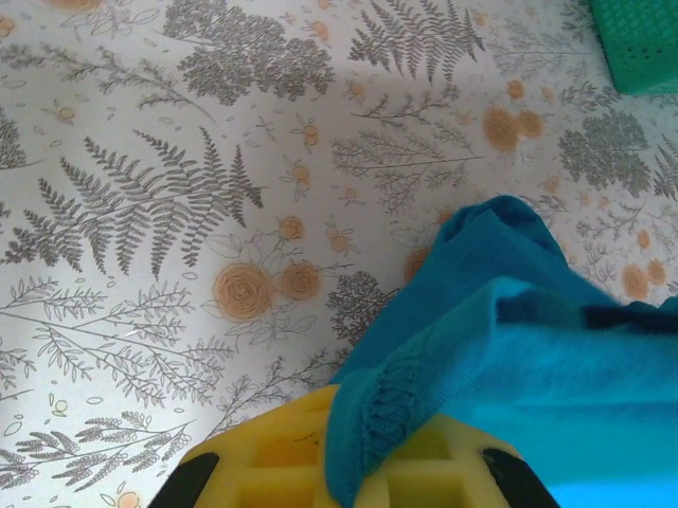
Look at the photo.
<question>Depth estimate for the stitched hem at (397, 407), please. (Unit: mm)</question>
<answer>76 mm</answer>
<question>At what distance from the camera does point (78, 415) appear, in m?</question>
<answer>0.235 m</answer>
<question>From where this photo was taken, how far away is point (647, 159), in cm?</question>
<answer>48.2 cm</answer>
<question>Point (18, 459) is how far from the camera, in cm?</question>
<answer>22.1 cm</answer>
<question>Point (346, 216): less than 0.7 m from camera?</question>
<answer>Yes</answer>
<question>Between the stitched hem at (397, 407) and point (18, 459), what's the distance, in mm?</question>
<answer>250 mm</answer>
